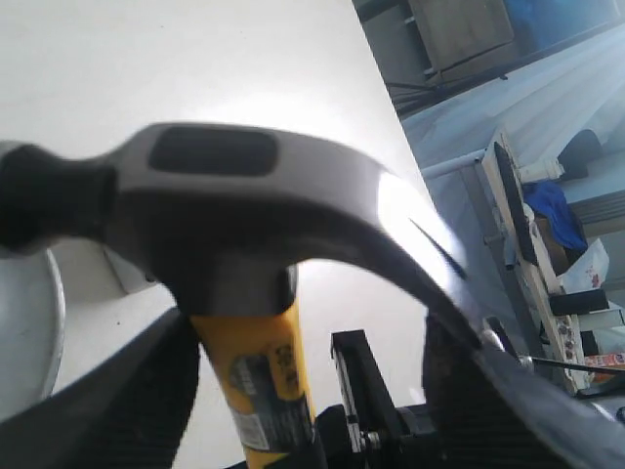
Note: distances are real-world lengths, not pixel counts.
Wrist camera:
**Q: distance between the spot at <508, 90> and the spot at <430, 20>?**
149.6 cm.

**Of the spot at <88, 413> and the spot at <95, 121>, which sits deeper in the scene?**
The spot at <95, 121>.

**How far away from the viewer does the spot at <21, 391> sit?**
24.0 cm.

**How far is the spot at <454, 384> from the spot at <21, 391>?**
22.9 cm.

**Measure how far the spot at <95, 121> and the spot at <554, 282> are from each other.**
206.1 cm.

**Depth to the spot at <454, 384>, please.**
9.9 cm.

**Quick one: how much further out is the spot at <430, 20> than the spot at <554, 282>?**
154.9 cm.

